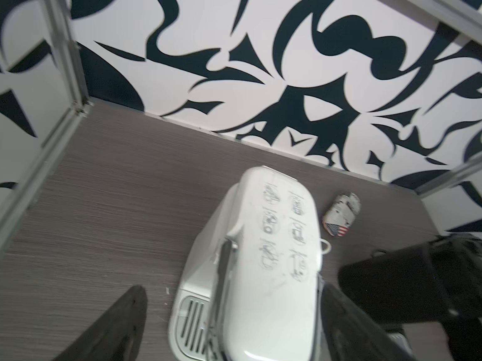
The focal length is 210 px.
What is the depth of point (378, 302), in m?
0.387
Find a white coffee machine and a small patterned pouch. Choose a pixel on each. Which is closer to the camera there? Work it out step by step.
White coffee machine: at (267, 274), depth ~ 17.4 cm
Small patterned pouch: at (339, 215), depth ~ 53.0 cm
Depths: 17.4 < 53.0
Answer: white coffee machine
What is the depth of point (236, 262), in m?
0.179
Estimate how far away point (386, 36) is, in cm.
42.7
